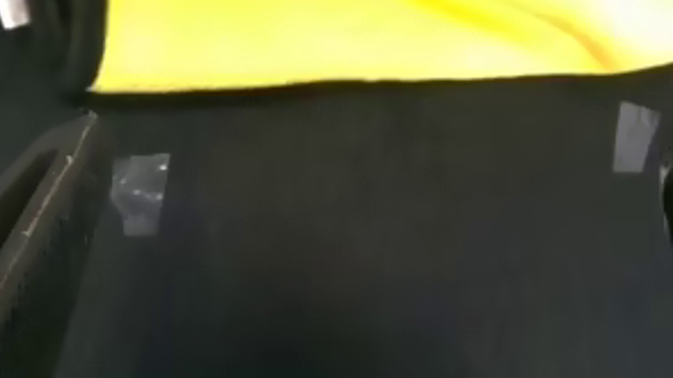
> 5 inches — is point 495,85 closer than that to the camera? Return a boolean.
false
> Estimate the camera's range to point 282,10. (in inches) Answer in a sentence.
Point 282,10 is at a depth of 9.2 inches.
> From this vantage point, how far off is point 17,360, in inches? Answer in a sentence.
The distance from the camera to point 17,360 comes out to 3.4 inches.
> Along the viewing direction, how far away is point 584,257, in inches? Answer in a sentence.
Along the camera's viewing axis, point 584,257 is 12.1 inches out.
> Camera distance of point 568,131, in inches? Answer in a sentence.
The camera sees point 568,131 at a depth of 12.0 inches.
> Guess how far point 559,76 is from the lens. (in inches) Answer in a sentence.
The distance between the lens and point 559,76 is 11.9 inches.
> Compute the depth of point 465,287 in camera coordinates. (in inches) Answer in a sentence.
Point 465,287 is at a depth of 11.2 inches.
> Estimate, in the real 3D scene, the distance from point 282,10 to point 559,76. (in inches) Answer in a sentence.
The segment joining point 282,10 and point 559,76 has a length of 5.0 inches.
